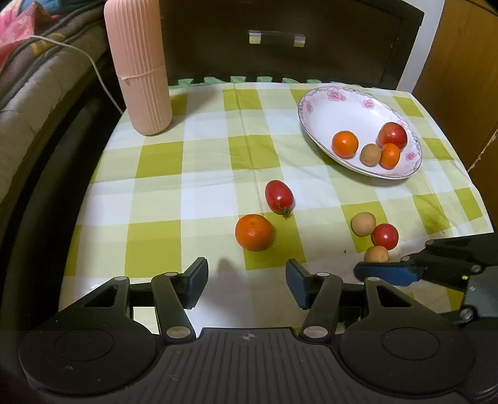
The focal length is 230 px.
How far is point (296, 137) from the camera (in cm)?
29.2
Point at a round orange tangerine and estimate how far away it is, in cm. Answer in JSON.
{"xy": [254, 232], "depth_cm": 19.2}
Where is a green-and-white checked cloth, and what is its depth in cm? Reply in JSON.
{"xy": [162, 193], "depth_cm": 23.5}
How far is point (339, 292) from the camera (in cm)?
8.4
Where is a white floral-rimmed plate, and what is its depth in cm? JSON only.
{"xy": [330, 112], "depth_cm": 30.9}
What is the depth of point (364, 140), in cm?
29.1
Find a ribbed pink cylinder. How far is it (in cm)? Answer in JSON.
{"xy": [138, 68], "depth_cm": 19.3}
